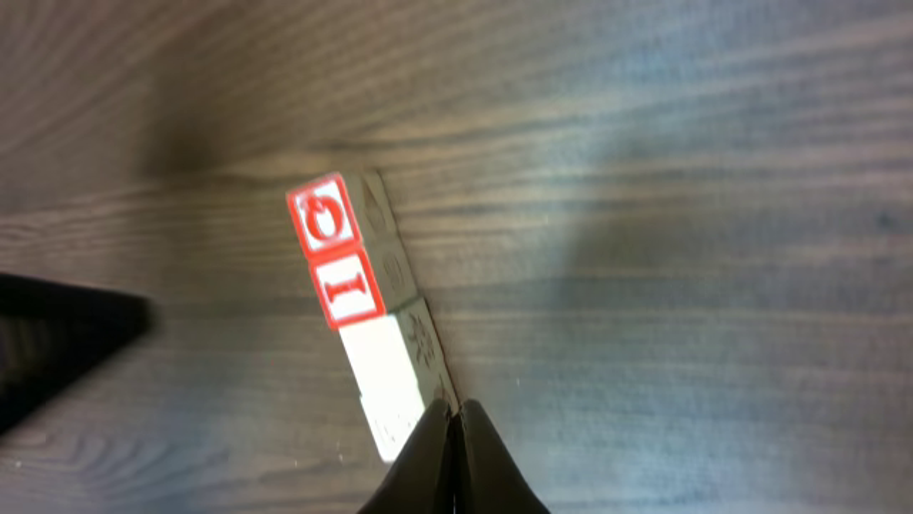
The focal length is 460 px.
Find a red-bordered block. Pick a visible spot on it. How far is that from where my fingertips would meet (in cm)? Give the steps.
Where the fingertips would meet: at (451, 425), depth ≈ 9.5 cm
Red-bordered block: at (318, 200), depth ≈ 18.6 cm
Forward = object depth - fingertip depth = 18.6 - 9.5 = 9.1 cm
Right of the fingertips ≈ -5.3 cm
Down from the fingertips ≈ -5.7 cm
Distance = sqrt(forward^2 + right^2 + down^2) = sqrt(9.1^2 + (-5.3)^2 + (-5.7)^2) = 12.0 cm
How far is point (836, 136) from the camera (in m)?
0.15
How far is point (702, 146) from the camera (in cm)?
16.1
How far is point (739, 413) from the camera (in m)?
0.17
